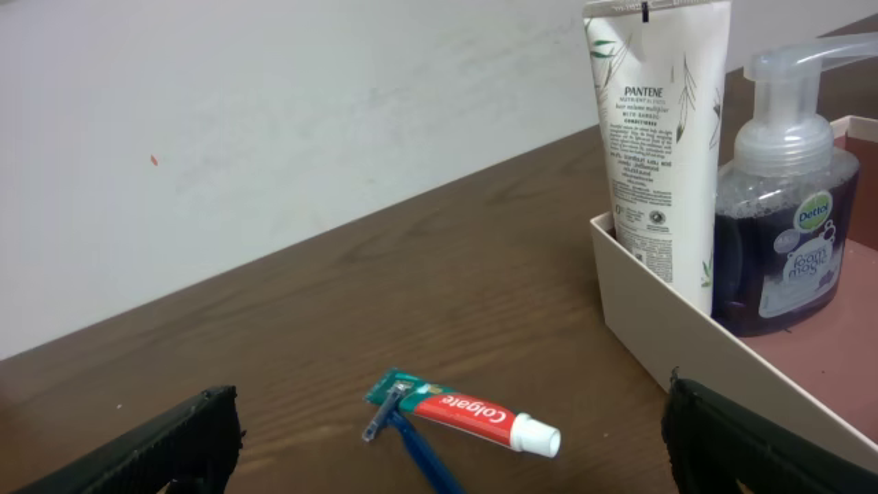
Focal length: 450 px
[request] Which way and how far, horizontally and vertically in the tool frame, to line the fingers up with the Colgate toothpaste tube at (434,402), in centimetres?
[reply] Left: 0.5 centimetres, down: 14.8 centimetres
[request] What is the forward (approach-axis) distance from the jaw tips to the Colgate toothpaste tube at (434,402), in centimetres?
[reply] 14.7 centimetres
